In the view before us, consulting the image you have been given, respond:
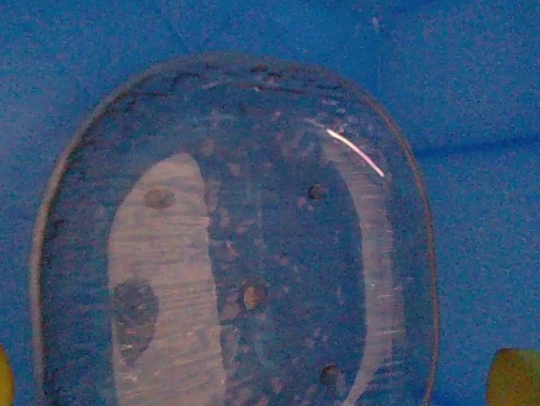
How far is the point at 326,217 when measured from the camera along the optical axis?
172 millimetres

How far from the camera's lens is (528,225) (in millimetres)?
161

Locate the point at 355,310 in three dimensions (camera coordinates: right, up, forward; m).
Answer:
(0.031, -0.039, 0.179)

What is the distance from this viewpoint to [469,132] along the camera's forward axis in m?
0.173

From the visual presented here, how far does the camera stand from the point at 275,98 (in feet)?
0.503

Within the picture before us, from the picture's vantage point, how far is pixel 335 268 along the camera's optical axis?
17.4cm

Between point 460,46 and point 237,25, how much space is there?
0.264 ft

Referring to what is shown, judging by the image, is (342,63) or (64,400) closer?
(64,400)

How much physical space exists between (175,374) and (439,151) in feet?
0.399

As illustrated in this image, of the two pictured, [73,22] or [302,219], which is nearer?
[73,22]

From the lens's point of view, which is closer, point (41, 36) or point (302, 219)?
point (41, 36)

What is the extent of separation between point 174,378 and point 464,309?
0.348 ft

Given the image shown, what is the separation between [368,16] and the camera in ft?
0.631

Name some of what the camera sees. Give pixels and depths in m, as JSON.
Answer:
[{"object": "bin", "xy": [31, 49], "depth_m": 0.114}]

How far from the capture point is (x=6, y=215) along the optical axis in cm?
11.0

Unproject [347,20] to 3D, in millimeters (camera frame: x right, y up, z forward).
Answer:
(30, 71, 188)

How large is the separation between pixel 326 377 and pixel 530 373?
0.097 metres

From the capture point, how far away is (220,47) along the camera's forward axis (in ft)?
0.494
